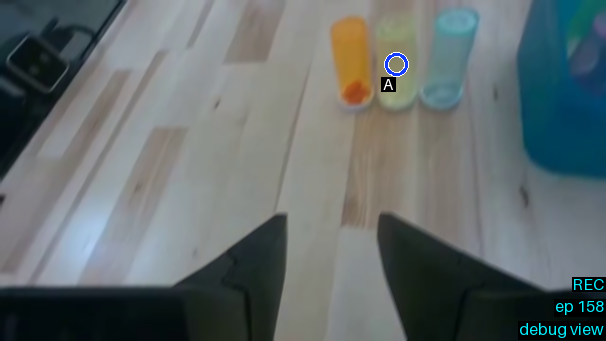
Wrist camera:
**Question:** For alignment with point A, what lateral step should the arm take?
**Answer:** right 46 millimeters

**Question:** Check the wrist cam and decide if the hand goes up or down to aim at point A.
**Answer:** up

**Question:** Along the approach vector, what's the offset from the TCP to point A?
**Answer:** approximately 107 millimeters

